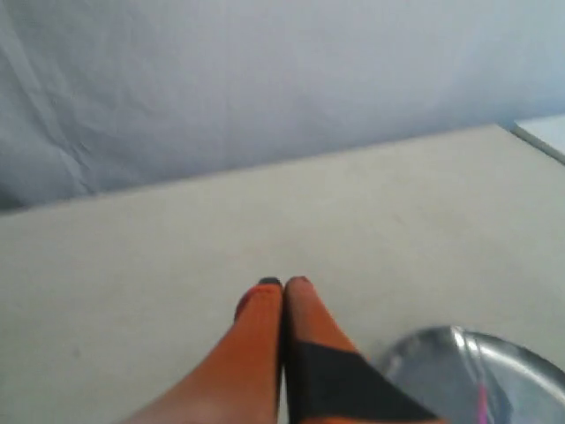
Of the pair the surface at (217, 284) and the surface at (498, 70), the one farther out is the surface at (498, 70).
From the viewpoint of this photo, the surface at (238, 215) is 62.8 centimetres away.
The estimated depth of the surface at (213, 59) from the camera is 72.2 centimetres.
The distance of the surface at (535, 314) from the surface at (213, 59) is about 59.5 centimetres.
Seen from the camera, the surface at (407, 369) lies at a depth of 45.9 centimetres.
